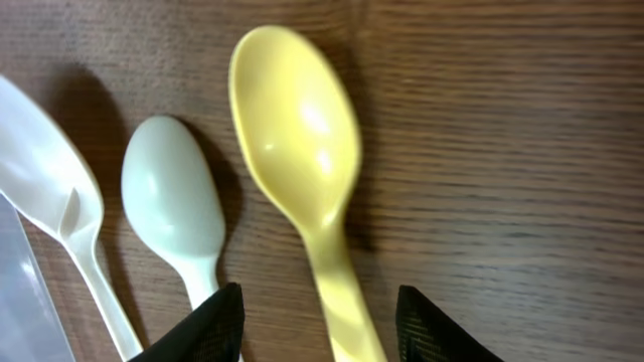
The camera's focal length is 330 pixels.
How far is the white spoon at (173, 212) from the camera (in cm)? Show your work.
Actual span ~ 3.0 cm
Opposite edges: (132, 226), (218, 198)
Span in the image = sqrt((218 - 132)**2 + (226 - 198)**2) = 90 px
Depth = focal length * actual span / span in the image = 330 * 3.0 / 90 = 11.0 cm
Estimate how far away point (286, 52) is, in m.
0.083
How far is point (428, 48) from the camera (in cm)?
8.6
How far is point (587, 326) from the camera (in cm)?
11.1
